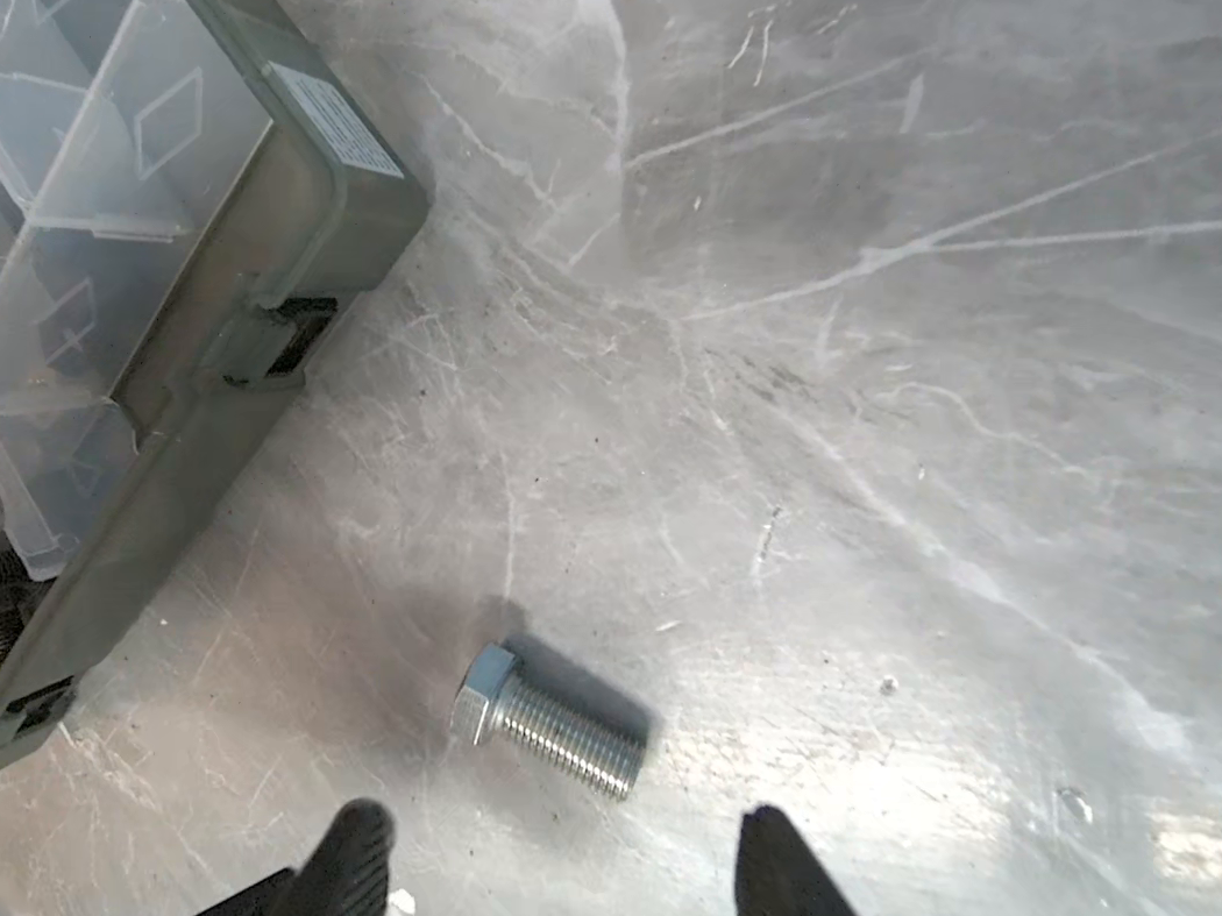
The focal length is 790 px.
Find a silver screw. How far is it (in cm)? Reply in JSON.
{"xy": [496, 705], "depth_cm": 20.6}
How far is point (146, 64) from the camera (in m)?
0.196
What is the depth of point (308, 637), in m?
0.261
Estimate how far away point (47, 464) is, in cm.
25.0
